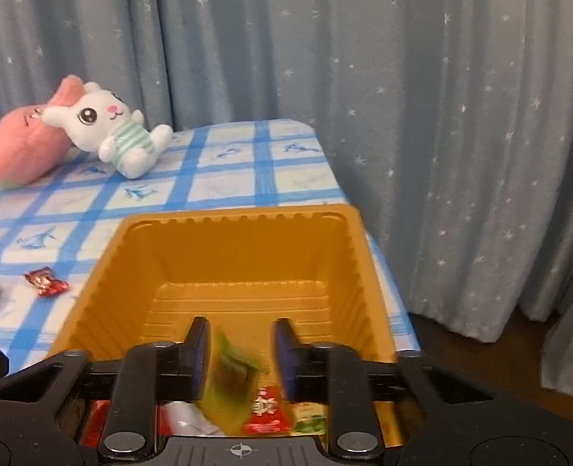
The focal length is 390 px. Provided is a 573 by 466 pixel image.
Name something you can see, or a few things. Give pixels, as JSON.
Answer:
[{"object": "blurred green packet", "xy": [234, 375]}]

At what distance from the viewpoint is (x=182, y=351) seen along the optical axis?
0.097 m

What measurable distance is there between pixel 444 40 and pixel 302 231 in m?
0.709

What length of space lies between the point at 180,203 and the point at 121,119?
6.88 inches

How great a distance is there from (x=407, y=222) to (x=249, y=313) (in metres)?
0.782

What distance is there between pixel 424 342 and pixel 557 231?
0.553 meters

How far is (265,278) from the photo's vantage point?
14.13 inches

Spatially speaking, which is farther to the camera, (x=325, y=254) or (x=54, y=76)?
(x=54, y=76)

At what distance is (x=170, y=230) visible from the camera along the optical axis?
1.125 ft

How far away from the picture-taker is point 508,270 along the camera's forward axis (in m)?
1.014

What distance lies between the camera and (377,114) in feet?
2.627

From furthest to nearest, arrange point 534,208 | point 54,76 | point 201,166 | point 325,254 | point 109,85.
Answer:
point 534,208 > point 54,76 > point 109,85 > point 201,166 > point 325,254

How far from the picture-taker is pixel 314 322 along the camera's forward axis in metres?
0.317

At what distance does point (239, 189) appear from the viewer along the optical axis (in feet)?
1.675

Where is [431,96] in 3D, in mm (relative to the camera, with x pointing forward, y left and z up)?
(840, -341, 311)

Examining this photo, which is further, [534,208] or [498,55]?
[534,208]

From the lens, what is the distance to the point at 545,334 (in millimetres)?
1161

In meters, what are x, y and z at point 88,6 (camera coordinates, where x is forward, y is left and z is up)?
(0.583, 0.353, 0.423)
